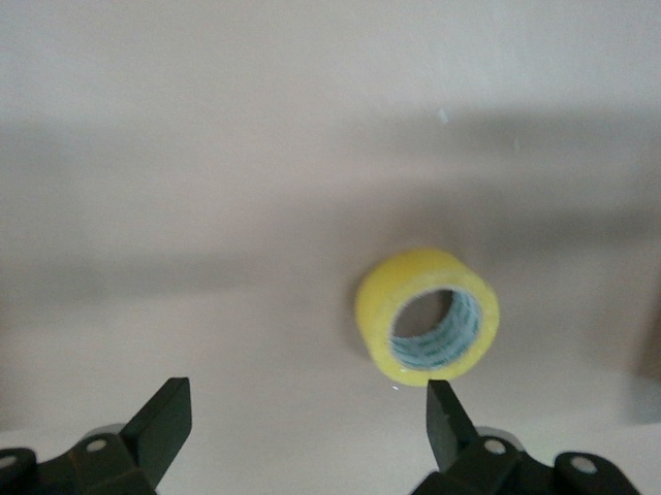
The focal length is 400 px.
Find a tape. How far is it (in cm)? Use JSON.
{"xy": [446, 351], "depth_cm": 34.8}
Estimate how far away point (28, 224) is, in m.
0.284
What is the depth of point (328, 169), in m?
0.307
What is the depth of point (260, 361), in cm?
35.7
